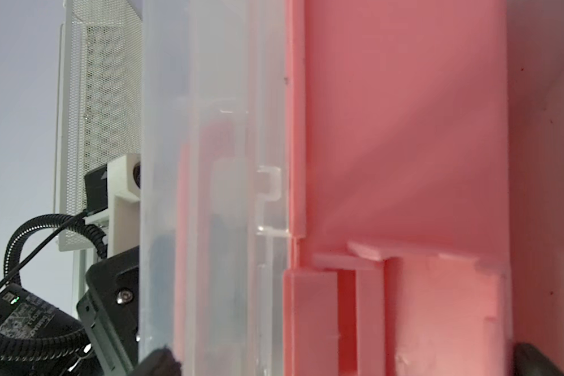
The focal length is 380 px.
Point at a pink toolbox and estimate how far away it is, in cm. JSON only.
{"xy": [327, 193], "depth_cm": 9.2}
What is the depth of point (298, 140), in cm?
9.3
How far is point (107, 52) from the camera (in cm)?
55.2
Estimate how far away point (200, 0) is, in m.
0.108
